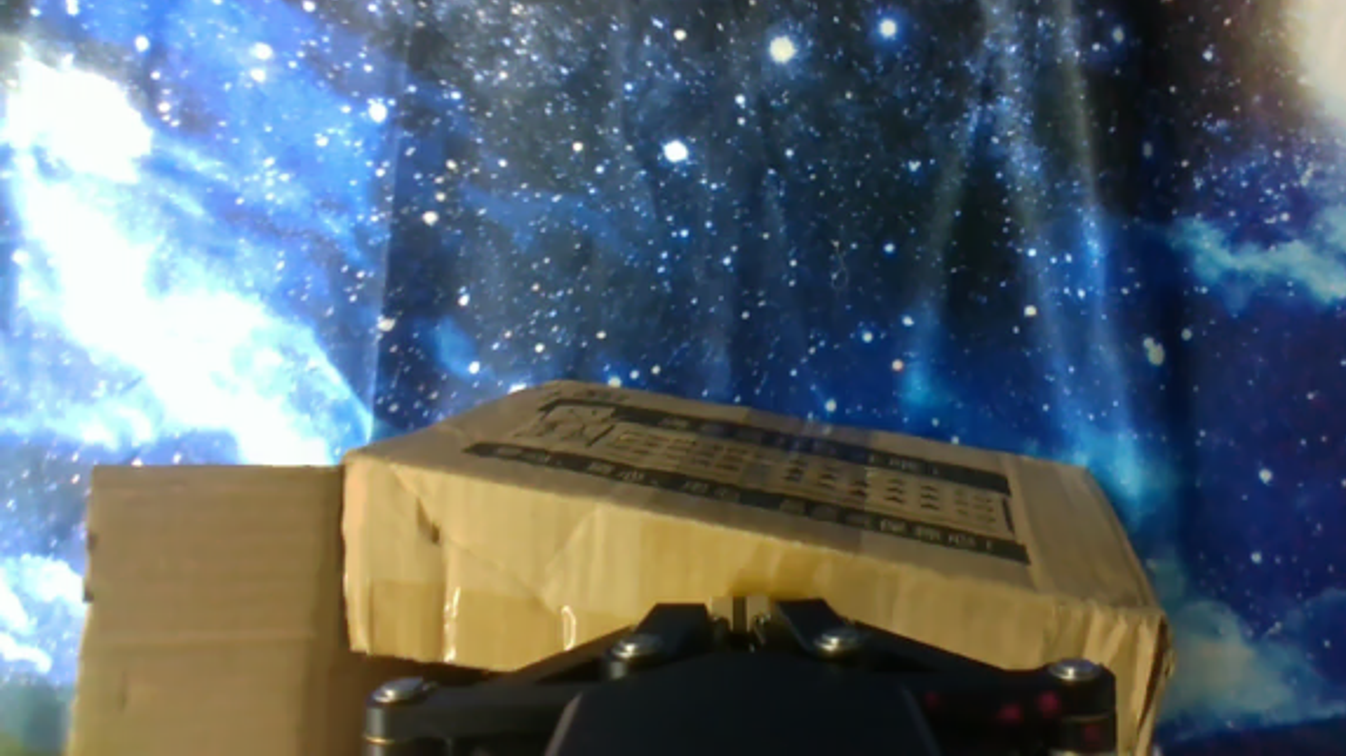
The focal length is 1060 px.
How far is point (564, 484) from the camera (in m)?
0.272
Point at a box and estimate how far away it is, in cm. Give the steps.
Location: (593, 501)
Edges: (345, 502), (1159, 606)
Size in the image = sqrt((1159 - 345)^2 + (606 - 502)^2) = 821 px
Real size ≈ 20.0 cm
Distance from the camera = focal length * real size / size in the image = 1060 * 20.0 / 821 = 25.8 cm
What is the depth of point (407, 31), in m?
0.395
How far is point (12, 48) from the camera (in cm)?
41.9
